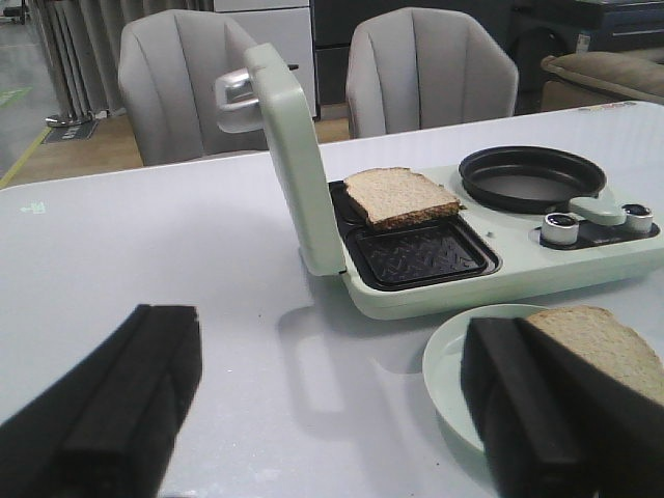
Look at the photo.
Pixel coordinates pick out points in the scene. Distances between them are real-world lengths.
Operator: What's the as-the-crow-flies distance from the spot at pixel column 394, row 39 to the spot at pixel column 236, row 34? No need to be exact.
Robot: ~22 in
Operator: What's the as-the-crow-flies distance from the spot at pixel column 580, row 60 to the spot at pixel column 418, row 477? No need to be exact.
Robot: ~70 in
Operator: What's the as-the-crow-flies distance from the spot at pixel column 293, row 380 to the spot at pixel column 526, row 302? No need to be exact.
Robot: ~10 in
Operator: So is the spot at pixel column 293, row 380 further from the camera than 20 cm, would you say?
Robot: yes
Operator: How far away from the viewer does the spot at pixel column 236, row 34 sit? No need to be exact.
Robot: ~65 in
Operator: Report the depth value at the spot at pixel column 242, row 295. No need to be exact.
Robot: ~22 in
